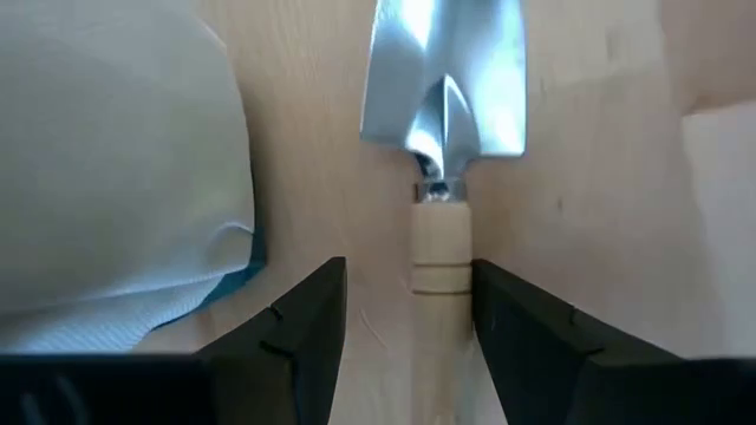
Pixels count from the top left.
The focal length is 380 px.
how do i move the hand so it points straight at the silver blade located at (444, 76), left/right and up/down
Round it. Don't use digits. right one centimetre / up five centimetres
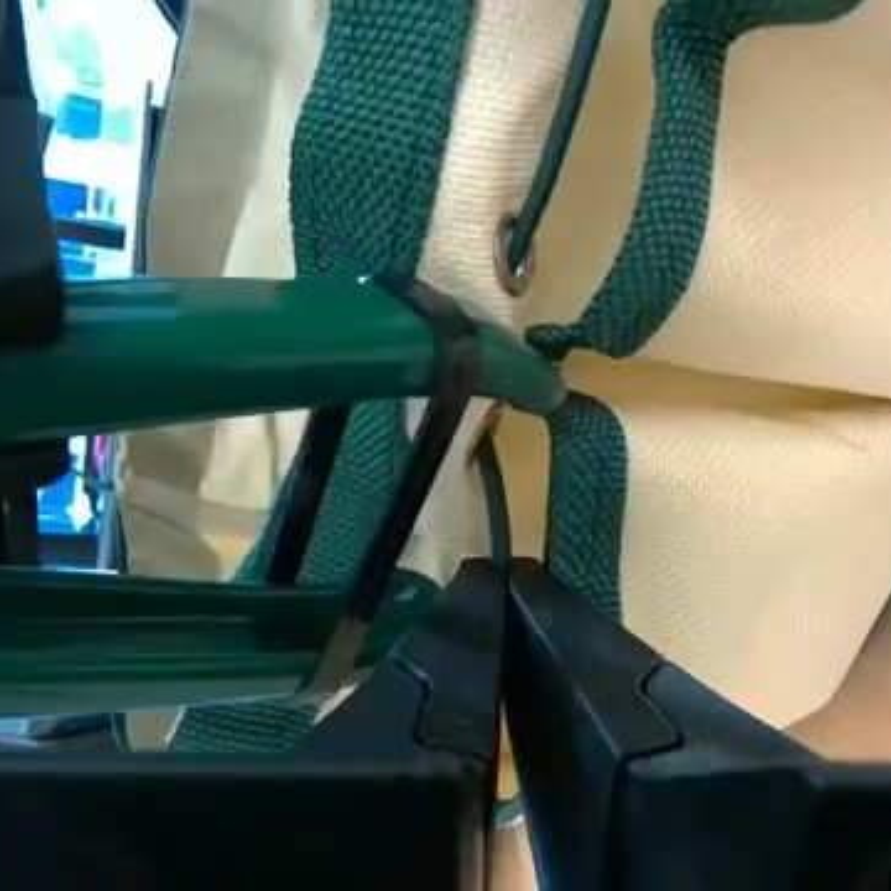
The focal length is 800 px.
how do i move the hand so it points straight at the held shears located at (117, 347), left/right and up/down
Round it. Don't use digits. left four centimetres / up four centimetres
